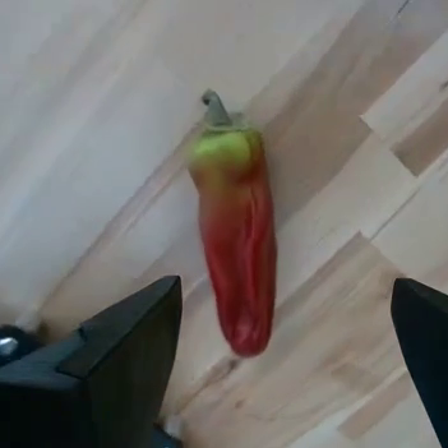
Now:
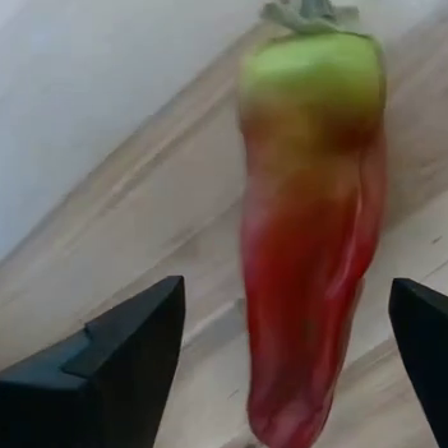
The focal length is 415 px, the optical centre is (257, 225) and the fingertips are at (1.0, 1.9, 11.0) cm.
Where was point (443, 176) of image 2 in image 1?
[312, 187]
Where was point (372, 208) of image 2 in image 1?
[264, 208]
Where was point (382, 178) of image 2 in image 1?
[267, 193]
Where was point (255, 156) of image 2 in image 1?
[201, 191]
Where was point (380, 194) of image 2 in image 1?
[267, 201]
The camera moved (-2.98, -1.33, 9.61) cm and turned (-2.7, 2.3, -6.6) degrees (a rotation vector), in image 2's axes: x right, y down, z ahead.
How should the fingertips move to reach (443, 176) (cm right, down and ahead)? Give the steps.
In image 1: (312, 187)
Lens distortion: small
With the camera's turn undone = (312, 187) rotated by (2.7, -2.3, 6.6) degrees = (301, 173)
Disparity in x = 301 − 443 = -142 px
Pixels from centre = 301 − 257 = 44 px
Depth = (focal length × move right − pixels from centre × move ahead) / disparity = (415 × (-2.98) − 44 × 9.61) / (-142) = (-1236.7 − 422.84) / (-142) = -1659.54 / (-142) = 11.7 cm
Right of the camera = (x − centre x) × depth / focal length = (443 − 257) × 11.7 / 415 = 5.2 cm
Down from the camera = (y − centre y) × depth / focal length = (176 − 225) × 11.7 / 415 = -1.4 cm
Offset = (right, down, depth) − fingertips = (5.2, -1.4, 11.7) − (1.0, 1.9, 11.0) = (4.2, -3.3, 0.7) cm
Between the fingers? no
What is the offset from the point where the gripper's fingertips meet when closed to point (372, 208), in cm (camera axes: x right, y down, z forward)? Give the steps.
In image 1: (264, 208)
Lens distortion: small
With the camera's turn undone = (264, 208) rotated by (2.7, -2.3, 6.6) degrees = (250, 188)
Disparity in x = 250 − 372 = -122 px
Pixels from centre = 250 − 257 = -7 px
Depth = (focal length × move right − pixels from centre × move ahead) / disparity = (415 × (-2.98) − (-7) × 9.61) / (-122) = (-1236.7 − (-67.27)) / (-122) = -1169.43 / (-122) = 9.6 cm
Right of the camera = (x − centre x) × depth / focal length = (372 − 257) × 9.6 / 415 = 2.7 cm
Down from the camera = (y − centre y) × depth / focal length = (208 − 225) × 9.6 / 415 = -0.4 cm
Offset = (right, down, depth) − fingertips = (2.7, -0.4, 9.6) − (1.0, 1.9, 11.0) = (1.7, -2.3, -1.4) cm
Between the fingers? no
